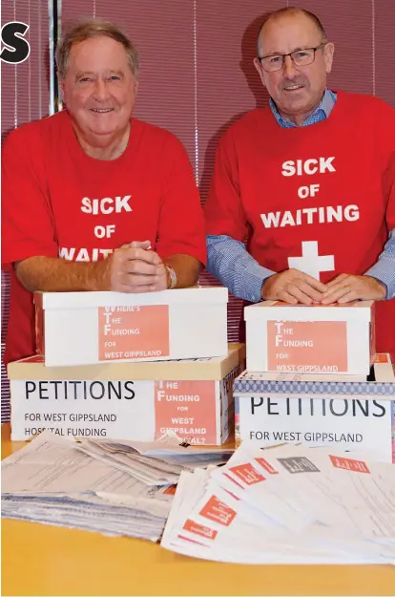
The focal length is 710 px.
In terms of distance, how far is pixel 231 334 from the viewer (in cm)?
331

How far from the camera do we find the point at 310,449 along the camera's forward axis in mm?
1141

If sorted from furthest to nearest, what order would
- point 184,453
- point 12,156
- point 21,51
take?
point 21,51, point 12,156, point 184,453

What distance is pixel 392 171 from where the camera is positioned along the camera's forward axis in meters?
1.83

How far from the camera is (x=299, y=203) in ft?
6.02

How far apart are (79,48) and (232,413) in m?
0.92

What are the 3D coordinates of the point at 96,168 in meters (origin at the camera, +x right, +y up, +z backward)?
(-0.25, 0.32, -1.74)

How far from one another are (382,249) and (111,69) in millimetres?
830

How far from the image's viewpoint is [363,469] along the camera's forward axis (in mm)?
1090

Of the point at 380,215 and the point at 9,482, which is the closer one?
the point at 9,482

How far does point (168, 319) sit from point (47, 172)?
0.58m

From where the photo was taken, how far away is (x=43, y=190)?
170 centimetres

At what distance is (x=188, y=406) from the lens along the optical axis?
132 centimetres

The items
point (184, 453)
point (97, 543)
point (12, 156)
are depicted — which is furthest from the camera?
point (12, 156)

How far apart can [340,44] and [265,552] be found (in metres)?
2.94

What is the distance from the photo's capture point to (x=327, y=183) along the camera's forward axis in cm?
183

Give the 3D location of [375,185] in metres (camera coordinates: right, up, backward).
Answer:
(0.46, 0.29, -1.83)

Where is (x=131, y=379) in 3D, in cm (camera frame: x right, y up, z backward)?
(-12, -15, -132)

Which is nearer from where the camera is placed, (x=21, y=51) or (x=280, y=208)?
(x=280, y=208)

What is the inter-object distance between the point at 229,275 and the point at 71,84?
61cm

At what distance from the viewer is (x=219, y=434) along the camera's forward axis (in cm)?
131

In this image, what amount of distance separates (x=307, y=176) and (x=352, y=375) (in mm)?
740
